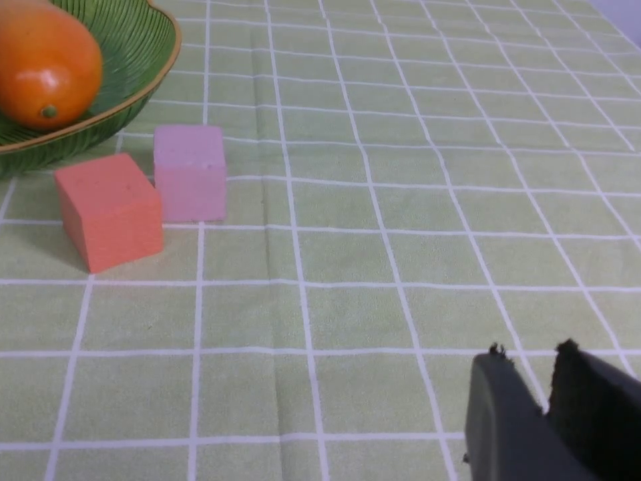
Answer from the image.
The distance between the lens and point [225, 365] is 0.248 m.
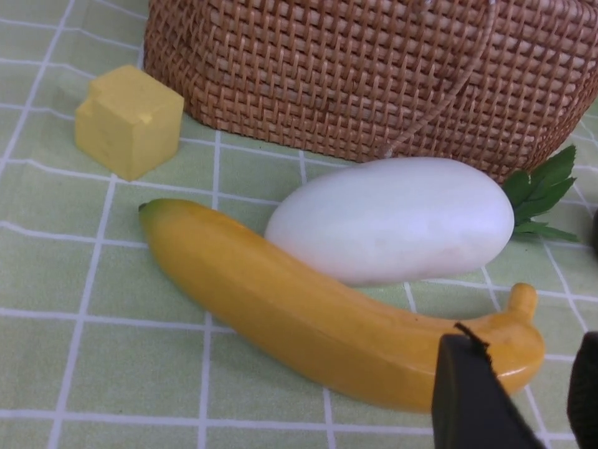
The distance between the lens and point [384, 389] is 0.212 m.
